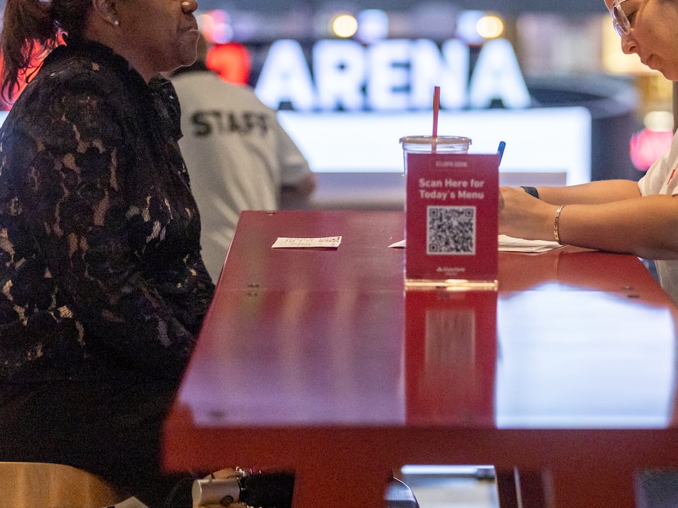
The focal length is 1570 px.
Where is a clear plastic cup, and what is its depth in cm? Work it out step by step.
Position in the image: (433, 145)
Endpoints: (401, 145), (470, 142)
Span in pixels = √((470 - 401)² + (145 - 142)²) = 69 px
Actual span ≈ 9.8 cm
Distance = focal length · actual span / span in pixels = 1570 · 9.8 / 69 = 223.0 cm
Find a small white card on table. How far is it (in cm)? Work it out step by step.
Position in the image: (307, 242)
Endpoints: (273, 243), (343, 238)
Span in pixels = √((343 - 273)² + (243 - 238)²) = 70 px
Actual span ≈ 10.3 cm
Distance = focal length · actual span / span in pixels = 1570 · 10.3 / 70 = 231.0 cm
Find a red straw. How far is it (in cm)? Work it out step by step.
Position in the image: (435, 117)
Endpoints: (433, 152), (438, 86)
Span in pixels = √((438 - 433)² + (152 - 86)²) = 66 px
Actual span ≈ 9.3 cm
Distance = focal length · actual span / span in pixels = 1570 · 9.3 / 66 = 221.2 cm
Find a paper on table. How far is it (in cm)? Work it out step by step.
Position in the image: (511, 245)
Endpoints: (391, 245), (559, 245)
Span in pixels = 559 - 391 = 168 px
Actual span ≈ 24.8 cm
Distance = focal length · actual span / span in pixels = 1570 · 24.8 / 168 = 231.8 cm
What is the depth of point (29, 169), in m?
2.250
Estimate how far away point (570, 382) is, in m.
1.660
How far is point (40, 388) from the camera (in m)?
2.312
